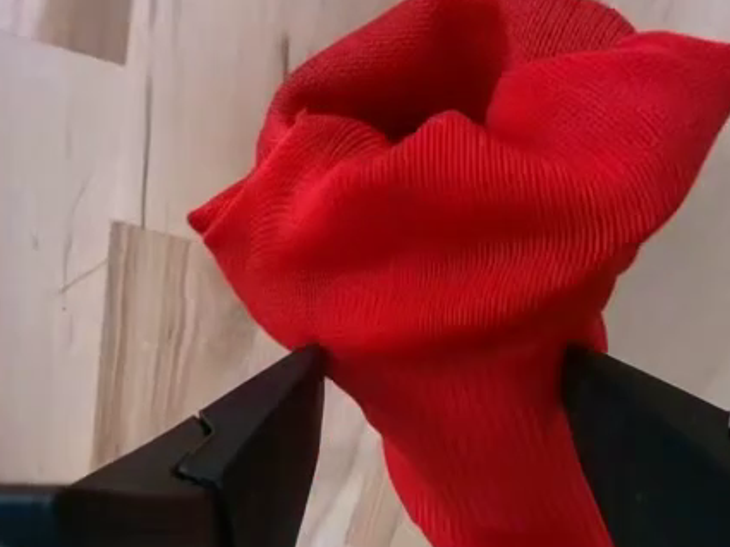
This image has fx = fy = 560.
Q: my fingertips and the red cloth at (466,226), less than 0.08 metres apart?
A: Yes
